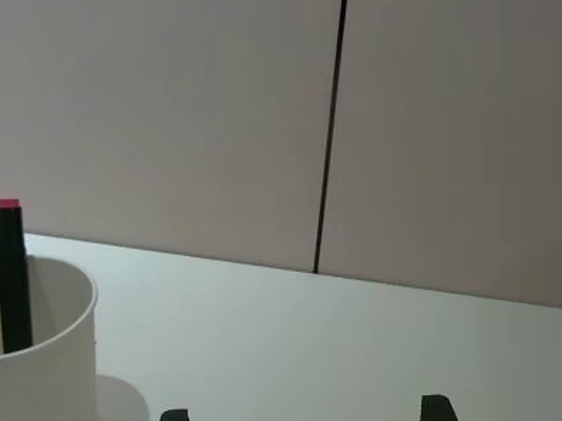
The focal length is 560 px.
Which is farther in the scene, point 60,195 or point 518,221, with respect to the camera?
point 60,195

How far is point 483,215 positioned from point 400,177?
3.04 inches

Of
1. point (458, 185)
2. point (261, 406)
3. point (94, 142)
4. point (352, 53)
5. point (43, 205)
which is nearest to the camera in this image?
point (261, 406)

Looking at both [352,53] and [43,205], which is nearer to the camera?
[352,53]

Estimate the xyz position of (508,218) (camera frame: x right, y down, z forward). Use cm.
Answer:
(18.9, 0.7, 46.2)

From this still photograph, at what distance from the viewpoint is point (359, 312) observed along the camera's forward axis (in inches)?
19.04

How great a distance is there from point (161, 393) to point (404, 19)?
317 mm

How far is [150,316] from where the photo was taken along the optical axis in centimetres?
46.4

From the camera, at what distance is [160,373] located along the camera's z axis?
40.9 cm

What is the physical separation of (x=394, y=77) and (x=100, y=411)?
319 mm

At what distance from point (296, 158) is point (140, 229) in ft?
0.570

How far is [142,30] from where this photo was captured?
1.460 ft

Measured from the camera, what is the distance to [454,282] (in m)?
0.504

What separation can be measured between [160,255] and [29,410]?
268 millimetres

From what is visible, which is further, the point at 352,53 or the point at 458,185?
the point at 458,185

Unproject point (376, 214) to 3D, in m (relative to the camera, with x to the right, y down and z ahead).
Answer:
(0.083, 0.003, 0.485)

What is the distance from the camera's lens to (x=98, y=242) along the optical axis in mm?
555

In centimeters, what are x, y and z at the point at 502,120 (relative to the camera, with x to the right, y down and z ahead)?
(16.7, -6.8, 42.4)

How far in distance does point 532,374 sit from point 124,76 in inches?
15.96

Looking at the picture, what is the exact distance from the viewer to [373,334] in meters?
0.459

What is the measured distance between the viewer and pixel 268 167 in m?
0.482

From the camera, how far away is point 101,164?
1.679ft

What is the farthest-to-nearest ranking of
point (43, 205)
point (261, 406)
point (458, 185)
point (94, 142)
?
point (43, 205) > point (94, 142) > point (458, 185) > point (261, 406)
